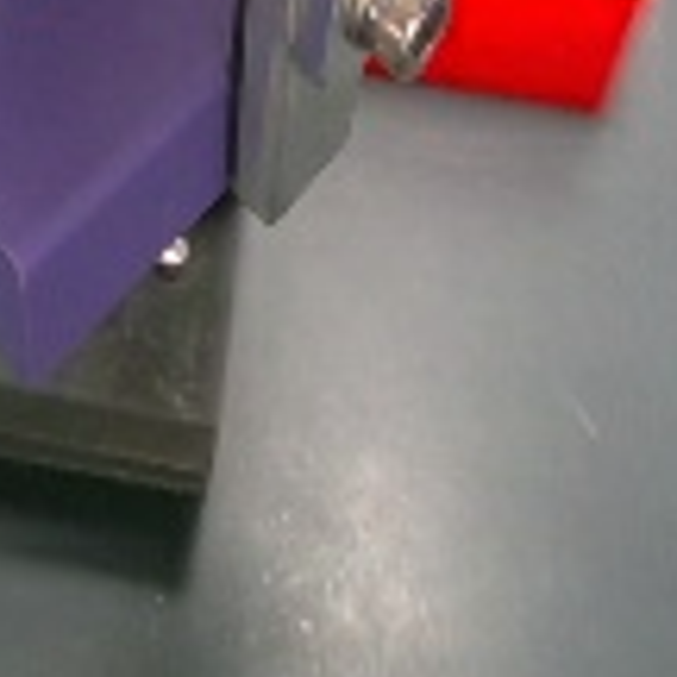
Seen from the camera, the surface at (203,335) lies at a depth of 12.7 in.
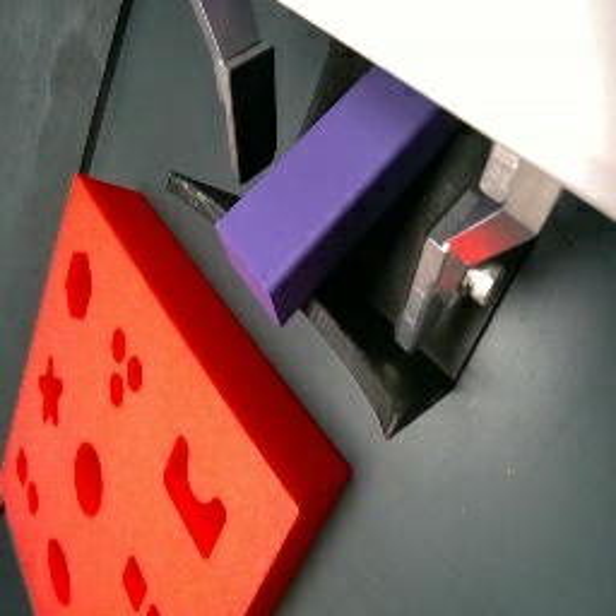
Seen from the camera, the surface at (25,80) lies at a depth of 12.1 in.
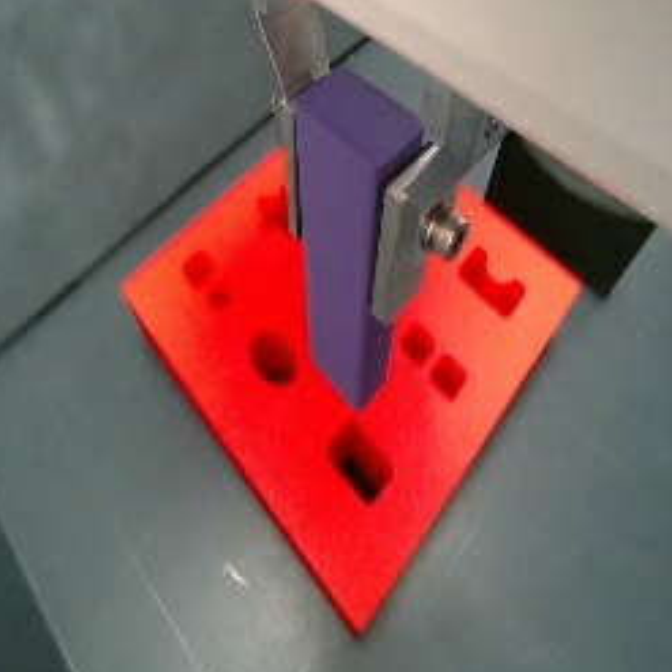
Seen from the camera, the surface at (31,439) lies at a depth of 11.8 in.
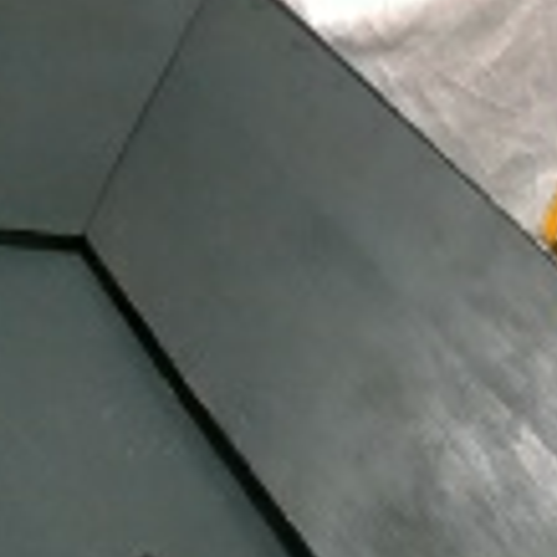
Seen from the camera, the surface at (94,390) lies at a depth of 16.4 in.
